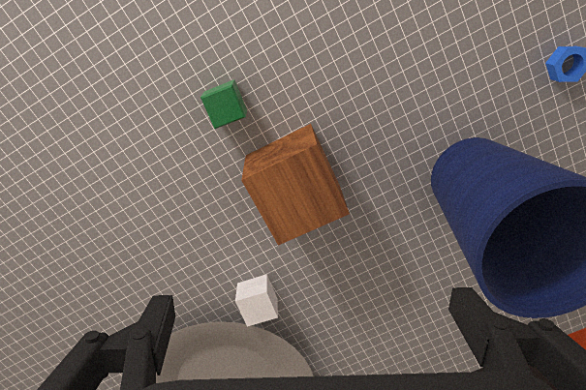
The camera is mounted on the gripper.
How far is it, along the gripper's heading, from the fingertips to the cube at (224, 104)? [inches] 5 inches
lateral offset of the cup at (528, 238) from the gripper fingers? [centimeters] right by 14 centimeters
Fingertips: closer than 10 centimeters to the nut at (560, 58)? no
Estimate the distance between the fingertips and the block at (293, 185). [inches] 4 inches
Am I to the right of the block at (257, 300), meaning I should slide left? yes
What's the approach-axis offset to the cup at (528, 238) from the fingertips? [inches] 4 inches
